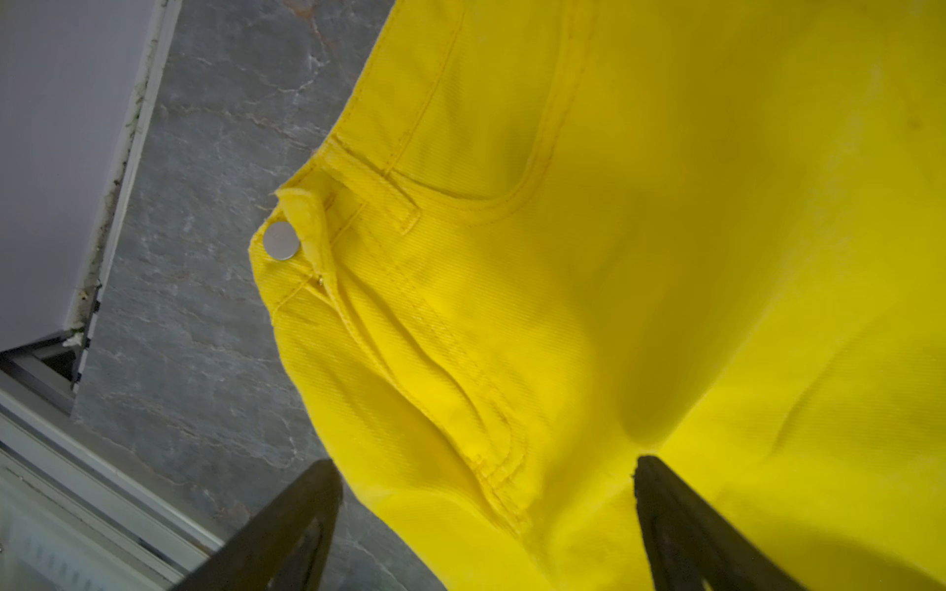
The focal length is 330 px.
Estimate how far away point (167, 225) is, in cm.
18.2
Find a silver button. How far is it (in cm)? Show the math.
Pixel: (281, 241)
Endpoints: (272, 224), (289, 258)
Apparent span = √((289 − 272)² + (258 − 224)²) = 38 px
True span ≈ 1.6 cm
Distance from the camera = focal length × true span / apparent span = 330 × 1.6 / 38 = 13.9 cm
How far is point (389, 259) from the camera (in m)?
0.156
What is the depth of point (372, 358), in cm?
15.2
